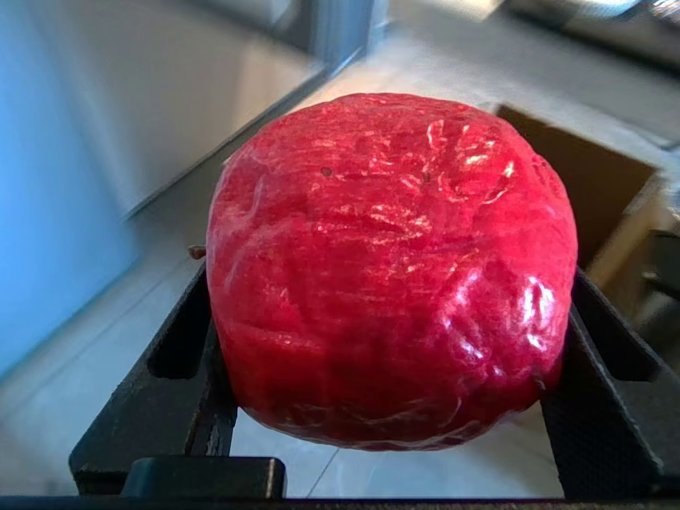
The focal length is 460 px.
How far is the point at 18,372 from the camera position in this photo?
1.026 m

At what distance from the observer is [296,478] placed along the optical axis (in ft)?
3.100

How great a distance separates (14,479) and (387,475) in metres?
0.739

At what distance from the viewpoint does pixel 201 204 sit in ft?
4.511

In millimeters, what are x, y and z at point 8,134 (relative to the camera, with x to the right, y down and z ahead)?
(-545, -199, 761)

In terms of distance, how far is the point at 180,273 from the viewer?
48.03 inches

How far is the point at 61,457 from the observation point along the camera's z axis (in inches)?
36.68

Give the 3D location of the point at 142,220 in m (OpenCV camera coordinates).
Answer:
(-0.561, -0.098, 1.316)

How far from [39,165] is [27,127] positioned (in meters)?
0.075

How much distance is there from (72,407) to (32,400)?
8.7cm

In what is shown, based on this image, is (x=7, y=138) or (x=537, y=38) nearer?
(x=537, y=38)

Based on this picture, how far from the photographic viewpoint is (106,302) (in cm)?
115.3

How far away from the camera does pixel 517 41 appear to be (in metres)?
0.402

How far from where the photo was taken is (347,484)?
0.953m

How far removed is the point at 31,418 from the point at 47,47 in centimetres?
73.8

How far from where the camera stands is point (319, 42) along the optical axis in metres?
0.384

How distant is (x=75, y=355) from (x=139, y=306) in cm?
17.4

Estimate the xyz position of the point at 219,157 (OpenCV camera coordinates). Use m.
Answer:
(-0.379, -0.306, 1.452)

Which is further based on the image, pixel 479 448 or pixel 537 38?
pixel 479 448

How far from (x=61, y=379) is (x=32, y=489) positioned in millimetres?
224
